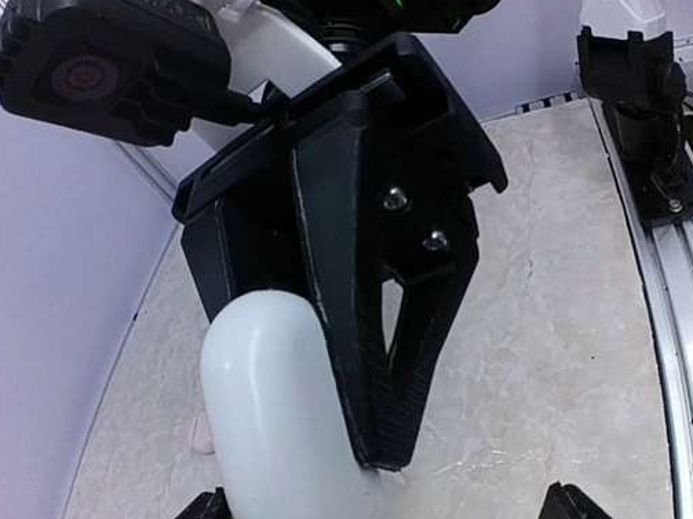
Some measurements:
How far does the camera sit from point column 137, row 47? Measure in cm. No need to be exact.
9 centimetres
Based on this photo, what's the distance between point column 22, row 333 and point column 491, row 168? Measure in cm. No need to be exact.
70 centimetres
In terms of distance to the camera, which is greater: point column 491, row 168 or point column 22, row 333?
point column 22, row 333
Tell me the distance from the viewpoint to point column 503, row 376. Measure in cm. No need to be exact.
37 centimetres
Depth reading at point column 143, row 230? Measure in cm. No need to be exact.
84 centimetres
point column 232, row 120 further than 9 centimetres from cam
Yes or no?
yes
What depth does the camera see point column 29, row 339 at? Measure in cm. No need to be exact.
60 centimetres
